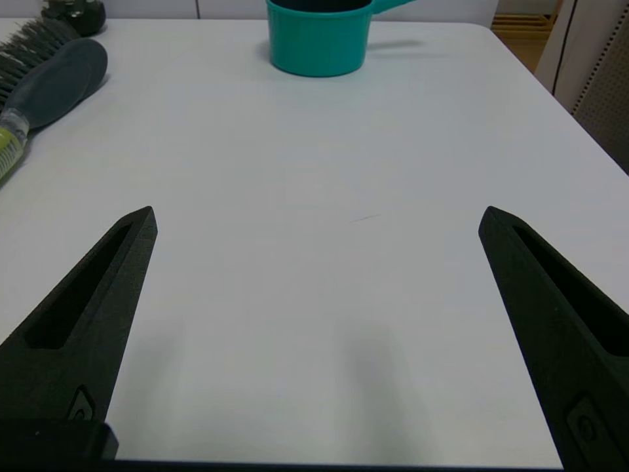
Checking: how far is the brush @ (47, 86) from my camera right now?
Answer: around 32.2 cm
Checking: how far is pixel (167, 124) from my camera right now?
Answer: around 35.1 cm
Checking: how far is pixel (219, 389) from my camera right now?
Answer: around 18.8 cm
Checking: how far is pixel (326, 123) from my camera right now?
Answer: around 36.6 cm
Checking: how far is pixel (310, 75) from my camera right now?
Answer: around 43.1 cm
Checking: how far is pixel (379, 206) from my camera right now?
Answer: around 29.3 cm
